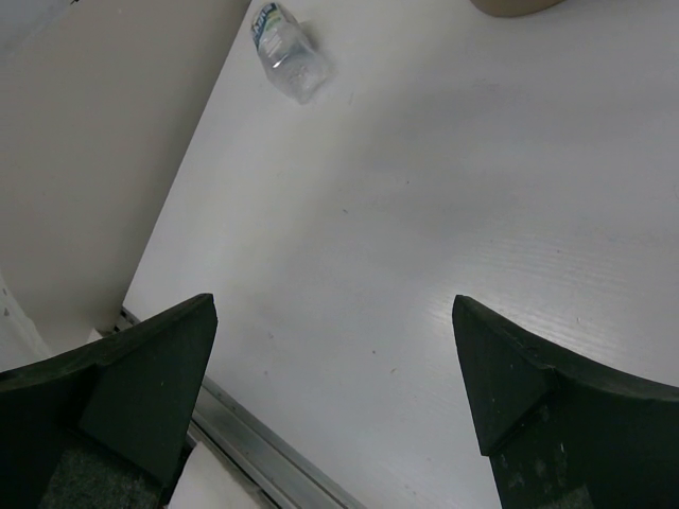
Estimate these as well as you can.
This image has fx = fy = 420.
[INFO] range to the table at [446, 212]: 372 mm
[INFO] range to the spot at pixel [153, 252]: 707 mm
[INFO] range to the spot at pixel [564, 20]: 358 mm
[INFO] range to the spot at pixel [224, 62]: 806 mm
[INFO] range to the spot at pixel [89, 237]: 702 mm
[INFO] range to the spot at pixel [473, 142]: 377 mm
